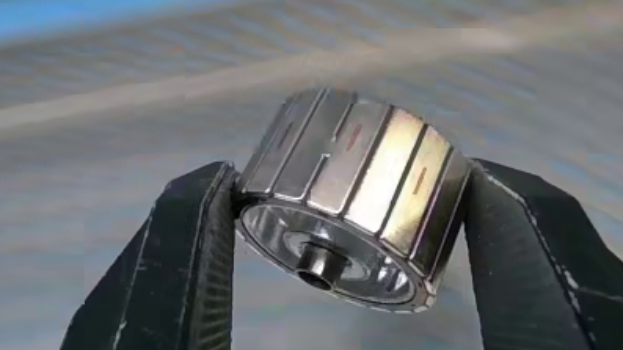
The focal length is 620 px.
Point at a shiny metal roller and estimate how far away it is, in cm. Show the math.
Position in the image: (355, 198)
Edges: (250, 162), (457, 232)
Size in pixels = sqrt((457 - 250)**2 + (232 - 162)**2) = 219 px
Real size ~ 3.3 cm
Depth = focal length * real size / size in pixels = 620 * 3.3 / 219 = 9.3 cm
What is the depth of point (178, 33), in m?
0.26
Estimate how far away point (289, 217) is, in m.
0.10
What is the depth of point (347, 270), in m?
0.10
